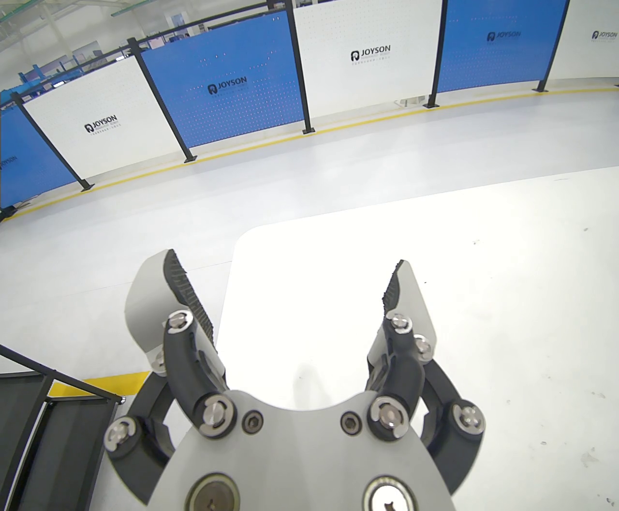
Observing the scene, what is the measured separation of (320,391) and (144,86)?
3.072m

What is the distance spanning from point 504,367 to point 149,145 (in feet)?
10.838

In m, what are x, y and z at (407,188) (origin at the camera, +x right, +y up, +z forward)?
(0.758, 0.513, 1.618)

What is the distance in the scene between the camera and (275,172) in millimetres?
2118

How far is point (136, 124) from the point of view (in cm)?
234.9

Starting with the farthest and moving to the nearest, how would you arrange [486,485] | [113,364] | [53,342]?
[53,342] > [113,364] > [486,485]

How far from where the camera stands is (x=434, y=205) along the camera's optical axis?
0.406m

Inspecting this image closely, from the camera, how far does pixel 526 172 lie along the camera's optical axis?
1528 millimetres

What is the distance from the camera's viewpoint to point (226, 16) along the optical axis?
6.301 feet

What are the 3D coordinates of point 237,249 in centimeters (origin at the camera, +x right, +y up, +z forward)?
(-11.3, 2.2, 41.6)

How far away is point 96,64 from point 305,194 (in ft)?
8.066

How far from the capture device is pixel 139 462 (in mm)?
61

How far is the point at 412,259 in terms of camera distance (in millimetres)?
337

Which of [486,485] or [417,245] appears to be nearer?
[486,485]

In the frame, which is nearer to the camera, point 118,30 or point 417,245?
point 417,245

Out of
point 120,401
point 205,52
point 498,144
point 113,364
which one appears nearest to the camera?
point 120,401

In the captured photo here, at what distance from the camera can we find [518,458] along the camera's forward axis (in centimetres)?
17.4

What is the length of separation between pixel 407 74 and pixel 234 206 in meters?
2.356

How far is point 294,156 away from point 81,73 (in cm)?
224.6

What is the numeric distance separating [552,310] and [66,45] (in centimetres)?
382.1

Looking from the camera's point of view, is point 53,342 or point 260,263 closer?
point 260,263

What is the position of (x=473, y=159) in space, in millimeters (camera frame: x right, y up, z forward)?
(1339, 790, 1731)

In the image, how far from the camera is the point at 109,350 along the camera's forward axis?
3.873ft
